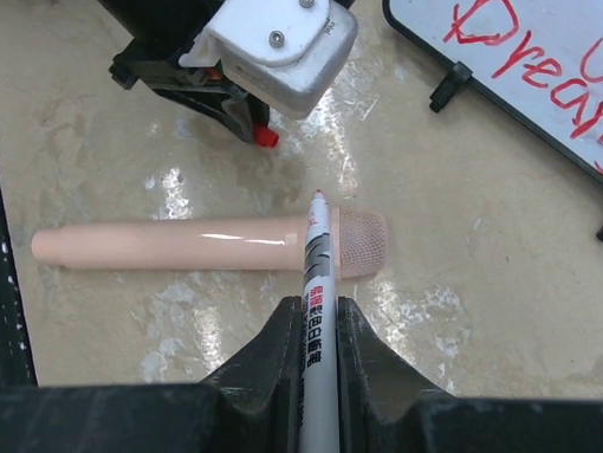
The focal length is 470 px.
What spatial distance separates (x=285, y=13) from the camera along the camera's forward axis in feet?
0.55

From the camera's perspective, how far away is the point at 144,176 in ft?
1.14

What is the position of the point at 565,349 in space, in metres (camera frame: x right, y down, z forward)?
(0.178, 0.083, 0.298)

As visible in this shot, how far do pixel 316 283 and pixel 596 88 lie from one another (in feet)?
0.84

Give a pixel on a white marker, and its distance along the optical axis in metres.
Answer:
(317,315), 0.129 metres

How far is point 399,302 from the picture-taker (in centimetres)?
31.4

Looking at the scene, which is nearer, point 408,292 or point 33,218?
point 408,292

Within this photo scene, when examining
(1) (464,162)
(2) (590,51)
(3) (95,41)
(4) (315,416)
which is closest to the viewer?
(4) (315,416)

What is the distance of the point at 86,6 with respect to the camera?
1.247 ft

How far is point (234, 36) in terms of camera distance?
0.544ft

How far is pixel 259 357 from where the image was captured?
9.3cm

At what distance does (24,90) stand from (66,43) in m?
0.05

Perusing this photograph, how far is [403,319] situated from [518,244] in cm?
9.7

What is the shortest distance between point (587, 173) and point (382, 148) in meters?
0.15

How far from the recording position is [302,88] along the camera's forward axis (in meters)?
0.17

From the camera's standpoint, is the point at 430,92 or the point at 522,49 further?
the point at 430,92

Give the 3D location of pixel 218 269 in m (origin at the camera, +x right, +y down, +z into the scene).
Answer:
(-0.058, 0.030, 0.327)

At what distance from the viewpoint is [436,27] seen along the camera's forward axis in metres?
0.32
